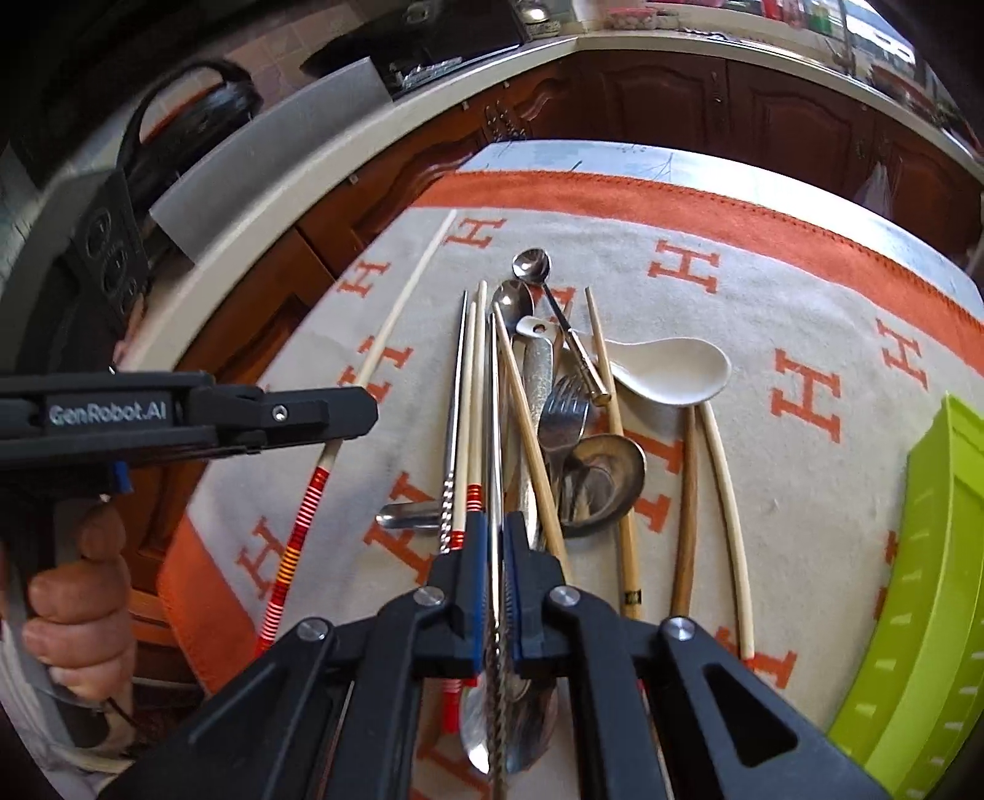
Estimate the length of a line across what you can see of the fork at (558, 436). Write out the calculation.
True span ~ 1.8 cm
Edges: (538, 429), (576, 443)
Apparent span = sqrt((576 - 538)**2 + (443 - 429)**2) = 40 px
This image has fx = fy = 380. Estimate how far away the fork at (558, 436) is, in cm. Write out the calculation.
Distance from the camera = focal length * true span / apparent span = 380 * 1.8 / 40 = 17.1 cm
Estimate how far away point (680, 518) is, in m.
0.145
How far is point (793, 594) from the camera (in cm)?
11.1
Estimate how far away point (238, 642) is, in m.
0.174
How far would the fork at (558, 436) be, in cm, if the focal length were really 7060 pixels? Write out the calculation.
Distance from the camera = focal length * true span / apparent span = 7060 * 1.8 / 40 = 317.7 cm
